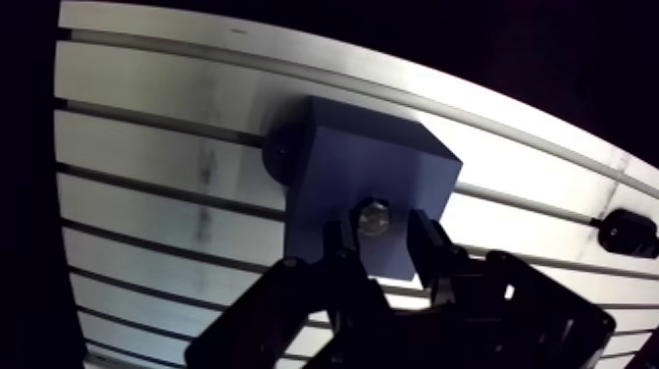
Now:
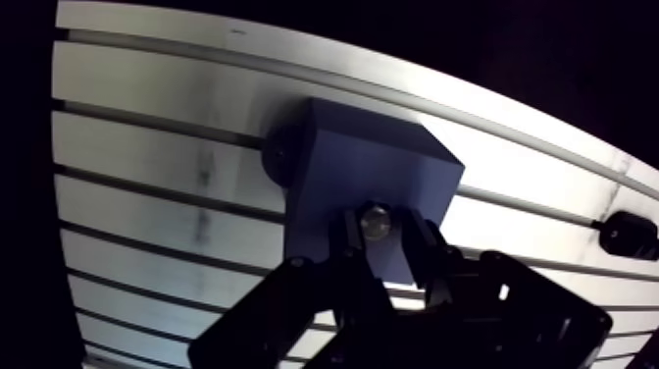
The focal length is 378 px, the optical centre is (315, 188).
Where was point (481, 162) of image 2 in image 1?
[480, 160]
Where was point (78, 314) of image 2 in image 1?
[80, 312]
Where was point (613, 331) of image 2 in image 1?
[615, 331]
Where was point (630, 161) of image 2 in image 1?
[628, 159]
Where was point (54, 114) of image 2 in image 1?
[56, 113]
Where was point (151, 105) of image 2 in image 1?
[153, 104]
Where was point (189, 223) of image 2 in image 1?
[191, 221]
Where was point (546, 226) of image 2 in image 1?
[545, 224]
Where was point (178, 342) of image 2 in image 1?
[180, 339]
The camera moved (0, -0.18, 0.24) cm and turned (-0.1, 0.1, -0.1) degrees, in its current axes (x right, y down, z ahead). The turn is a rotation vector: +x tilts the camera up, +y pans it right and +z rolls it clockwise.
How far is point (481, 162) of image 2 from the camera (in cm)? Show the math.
Match in image 1: (480, 160)
Lens distortion: too large to triangulate
Depth by eye ≈ 24.8 cm
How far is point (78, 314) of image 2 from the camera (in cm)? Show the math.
Match in image 1: (80, 312)
Lens distortion: too large to triangulate
Depth by eye ≈ 30.0 cm
